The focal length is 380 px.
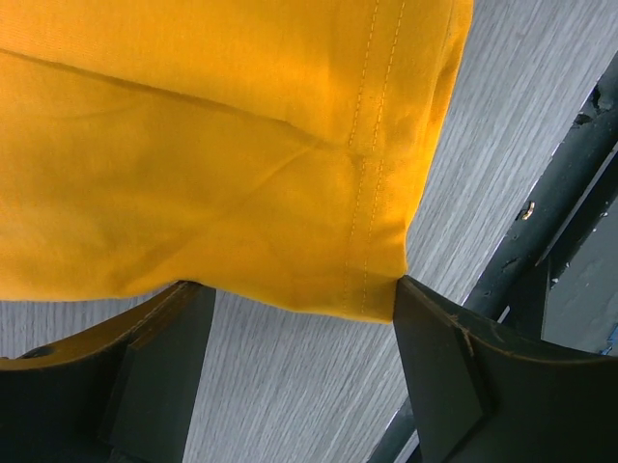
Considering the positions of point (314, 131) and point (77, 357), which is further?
point (314, 131)

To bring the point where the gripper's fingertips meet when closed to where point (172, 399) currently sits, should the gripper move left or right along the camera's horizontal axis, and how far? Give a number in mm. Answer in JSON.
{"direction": "left", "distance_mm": 35}

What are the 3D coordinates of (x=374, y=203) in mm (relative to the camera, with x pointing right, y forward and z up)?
(24, 141, 11)

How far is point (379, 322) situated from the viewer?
162 mm

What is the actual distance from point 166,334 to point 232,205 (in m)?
0.053

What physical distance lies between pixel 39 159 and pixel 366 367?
16.4cm

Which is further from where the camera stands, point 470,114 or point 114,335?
point 470,114

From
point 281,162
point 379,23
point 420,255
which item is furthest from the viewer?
point 420,255

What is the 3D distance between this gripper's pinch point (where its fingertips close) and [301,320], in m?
0.030

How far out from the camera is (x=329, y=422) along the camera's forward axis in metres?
0.207

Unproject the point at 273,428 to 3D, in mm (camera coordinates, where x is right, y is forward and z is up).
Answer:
(-19, 202, -105)

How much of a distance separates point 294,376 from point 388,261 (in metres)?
0.080

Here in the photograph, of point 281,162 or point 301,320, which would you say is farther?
point 301,320

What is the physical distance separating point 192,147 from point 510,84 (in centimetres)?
11.4

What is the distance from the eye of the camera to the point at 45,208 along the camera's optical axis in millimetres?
125

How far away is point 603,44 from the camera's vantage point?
13.4 centimetres

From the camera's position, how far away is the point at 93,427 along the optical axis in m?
0.066

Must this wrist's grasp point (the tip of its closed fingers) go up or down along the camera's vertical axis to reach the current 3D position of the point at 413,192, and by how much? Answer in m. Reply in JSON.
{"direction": "up", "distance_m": 0.034}

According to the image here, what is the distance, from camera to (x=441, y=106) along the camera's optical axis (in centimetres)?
12.7

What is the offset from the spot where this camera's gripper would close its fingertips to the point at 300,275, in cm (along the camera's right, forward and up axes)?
(0.0, 0.1, 0.2)

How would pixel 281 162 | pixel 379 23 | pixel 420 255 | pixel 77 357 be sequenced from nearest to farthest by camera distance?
pixel 77 357 → pixel 379 23 → pixel 281 162 → pixel 420 255

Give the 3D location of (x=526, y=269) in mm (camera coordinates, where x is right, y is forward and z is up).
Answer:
(116, 202, -19)

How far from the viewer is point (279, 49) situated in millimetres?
110

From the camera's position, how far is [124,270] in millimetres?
141

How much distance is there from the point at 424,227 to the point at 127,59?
12.1cm

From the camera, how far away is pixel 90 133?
0.117m

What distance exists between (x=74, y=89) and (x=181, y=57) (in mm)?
34
